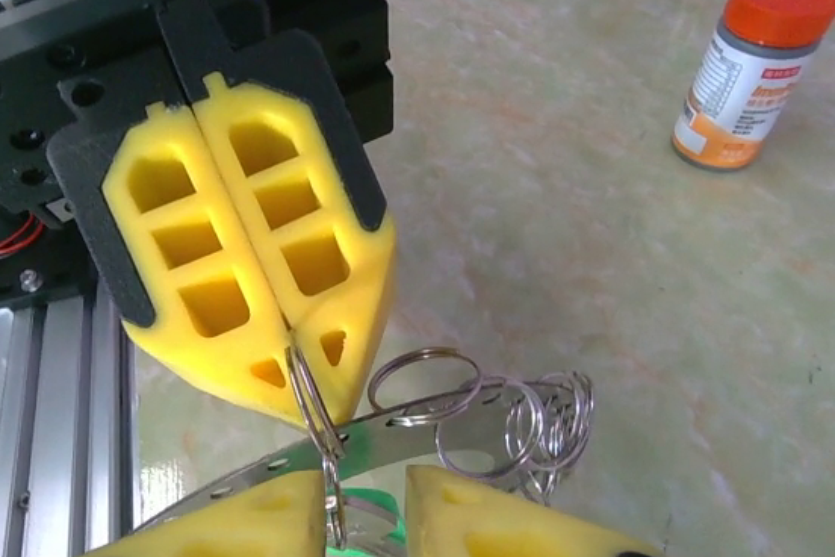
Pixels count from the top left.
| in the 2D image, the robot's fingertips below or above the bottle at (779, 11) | Below |
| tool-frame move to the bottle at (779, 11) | Right 21.9 cm, up 6.5 cm, forward 26.1 cm |
